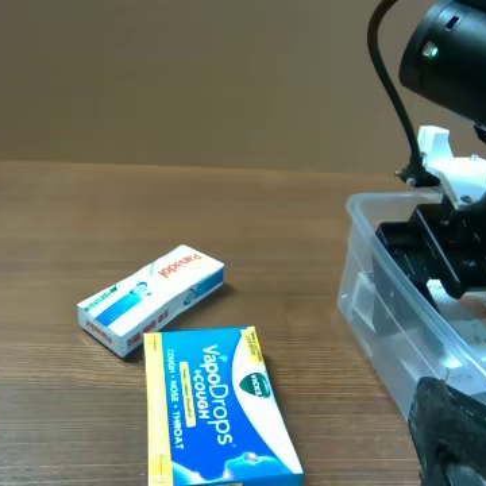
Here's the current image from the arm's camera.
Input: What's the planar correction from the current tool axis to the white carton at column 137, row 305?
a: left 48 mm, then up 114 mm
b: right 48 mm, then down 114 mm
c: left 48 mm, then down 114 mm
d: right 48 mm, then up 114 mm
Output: c
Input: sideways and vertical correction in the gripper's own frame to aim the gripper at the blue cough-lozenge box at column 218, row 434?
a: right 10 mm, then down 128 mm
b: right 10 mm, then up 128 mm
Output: a
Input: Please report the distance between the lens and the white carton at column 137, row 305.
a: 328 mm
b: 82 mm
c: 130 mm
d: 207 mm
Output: a
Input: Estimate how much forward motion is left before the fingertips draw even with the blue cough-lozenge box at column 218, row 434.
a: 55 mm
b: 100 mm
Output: b
